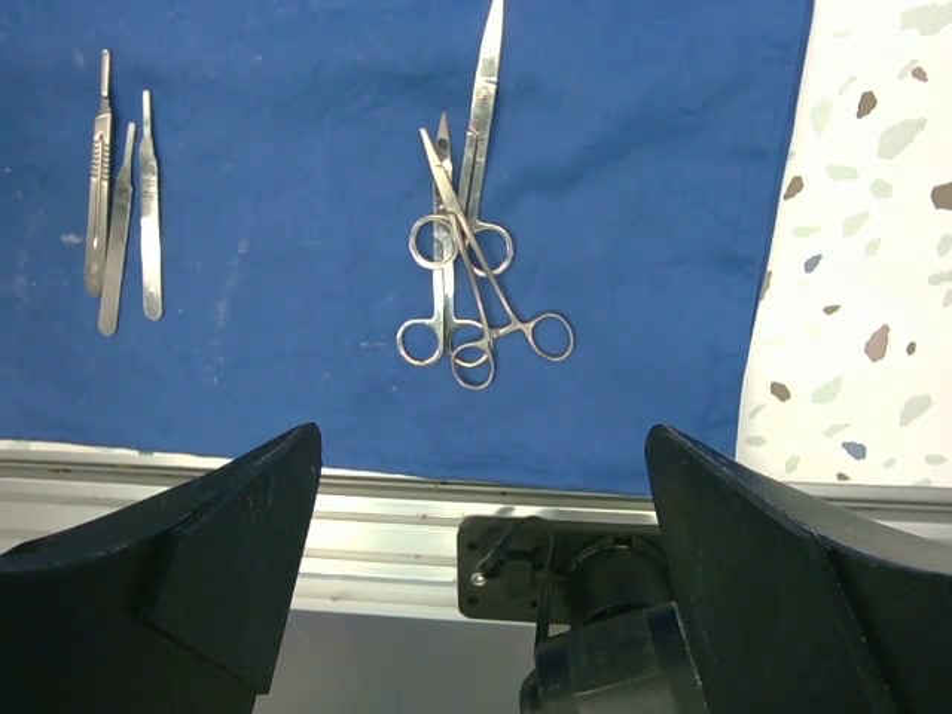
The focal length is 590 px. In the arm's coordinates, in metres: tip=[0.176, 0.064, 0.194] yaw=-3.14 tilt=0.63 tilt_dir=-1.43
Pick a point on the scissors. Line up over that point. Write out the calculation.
Scissors: at (461, 231)
Spot straight below the gripper: (519, 316)
Gap right in the image ≈ -0.031 m
Gap up in the image ≈ 0.046 m
Image right, in the arm's axes = (cos(yaw), sin(yaw)) = (cos(-3.14), sin(-3.14)) = (-1.000, -0.002)
Image up, in the arm's axes = (-sin(yaw), cos(yaw)) = (0.002, -1.000)
Move = gap right · image right + gap up · image up = -0.031 · (-1.000, -0.002) + 0.046 · (0.002, -1.000) = (0.031, -0.046) m
Goal = tip + move = (0.176, 0.064) + (0.031, -0.046) = (0.207, 0.018) m
Length of the move = √(0.031² + (-0.046)²) = 0.055 m
Lined up already (within 0.02 m)? 0.055 ≥ 0.02, so no
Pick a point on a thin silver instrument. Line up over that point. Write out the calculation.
Thin silver instrument: at (124, 182)
Spot straight below the gripper: (519, 316)
Gap right in the image ≈ -0.217 m
Gap up in the image ≈ 0.073 m
Image right, in the arm's axes = (cos(yaw), sin(yaw)) = (cos(-3.14), sin(-3.14)) = (-1.000, -0.002)
Image up, in the arm's axes = (-sin(yaw), cos(yaw)) = (0.002, -1.000)
Move = gap right · image right + gap up · image up = -0.217 · (-1.000, -0.002) + 0.073 · (0.002, -1.000) = (0.217, -0.073) m
Goal = tip + move = (0.176, 0.064) + (0.217, -0.073) = (0.393, -0.009) m
Length of the move = √(0.217² + (-0.073)²) = 0.229 m
Lined up already (within 0.02 m)? 0.229 ≥ 0.02, so no
